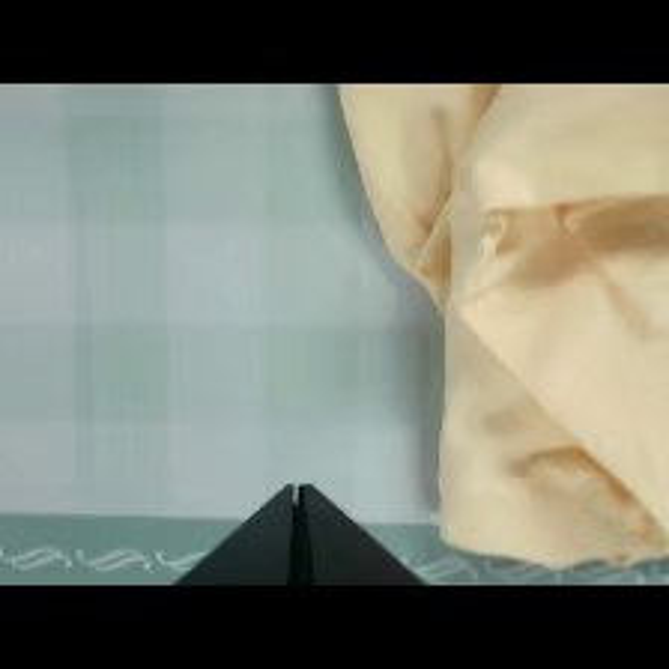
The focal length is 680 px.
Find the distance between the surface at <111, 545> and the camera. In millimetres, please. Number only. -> 303
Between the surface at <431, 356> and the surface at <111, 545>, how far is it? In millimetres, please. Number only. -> 162
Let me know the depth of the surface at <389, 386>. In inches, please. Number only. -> 11.4
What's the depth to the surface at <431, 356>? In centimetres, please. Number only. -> 28.7
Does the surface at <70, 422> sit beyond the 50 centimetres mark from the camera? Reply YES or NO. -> NO
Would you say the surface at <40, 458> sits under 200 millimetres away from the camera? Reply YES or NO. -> NO
